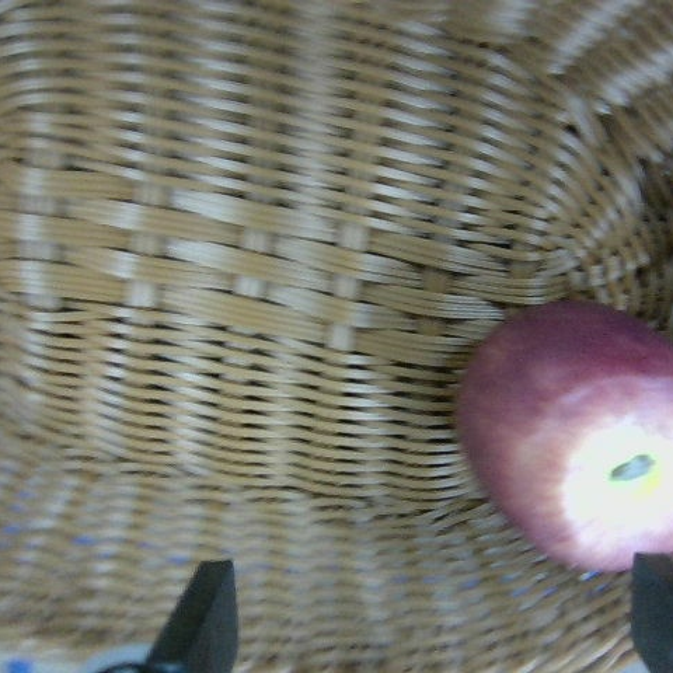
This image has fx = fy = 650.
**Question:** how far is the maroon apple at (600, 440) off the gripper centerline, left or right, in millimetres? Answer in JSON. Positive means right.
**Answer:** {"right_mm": 46}

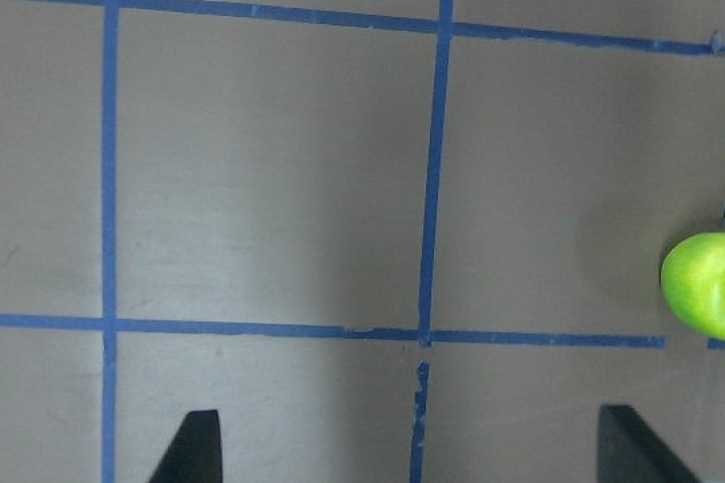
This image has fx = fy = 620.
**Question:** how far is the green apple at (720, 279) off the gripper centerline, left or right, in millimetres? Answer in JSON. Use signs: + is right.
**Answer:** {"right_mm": 251}

